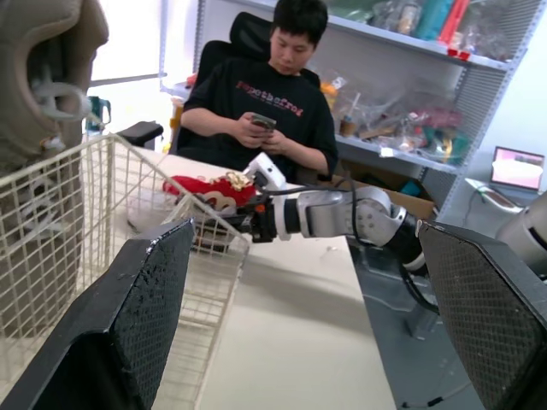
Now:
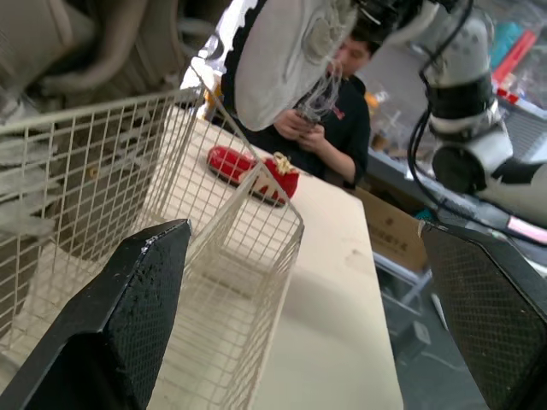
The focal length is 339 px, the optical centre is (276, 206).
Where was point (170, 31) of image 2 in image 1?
[27, 104]
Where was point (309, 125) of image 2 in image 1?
[268, 131]
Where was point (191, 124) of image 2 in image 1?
[108, 174]
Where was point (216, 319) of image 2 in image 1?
[184, 359]
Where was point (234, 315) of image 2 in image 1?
[203, 350]
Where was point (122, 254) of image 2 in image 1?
on the gripper
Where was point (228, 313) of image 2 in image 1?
[196, 349]
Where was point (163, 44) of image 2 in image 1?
[26, 117]
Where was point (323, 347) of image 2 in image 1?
[301, 359]
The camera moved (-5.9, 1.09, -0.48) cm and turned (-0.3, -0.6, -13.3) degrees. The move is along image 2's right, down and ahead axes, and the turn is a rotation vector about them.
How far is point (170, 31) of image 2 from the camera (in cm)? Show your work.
Same point in image 1: (27, 104)
Lens distortion: small
With the camera's turn undone = (27, 104) rotated by (0.3, 0.6, 13.3) degrees = (62, 49)
Shift in x = 62 - 170 = -108 px
Pixels from centre = 62 - 276 = -214 px
Depth = (focal length × move right - pixels from centre × move ahead) / shift = (339 × (-5.9) - (-214) × (-0.48)) / (-108) = (-2000.1 - 102.72) / (-108) = -2102.82 / (-108) = 19.5 cm
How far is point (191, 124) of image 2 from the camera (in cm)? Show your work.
Same point in image 1: (108, 174)
Lens distortion: small
With the camera's turn undone = (108, 174) rotated by (0.3, 0.6, 13.3) degrees = (124, 135)
Shift in x = 124 - 191 = -67 px
Pixels from centre = 124 - 276 = -152 px
Depth = (focal length × move right - pixels from centre × move ahead) / shift = (339 × (-5.9) - (-152) × (-0.48)) / (-67) = (-2000.1 - 72.96) / (-67) = -2073.06 / (-67) = 30.9 cm
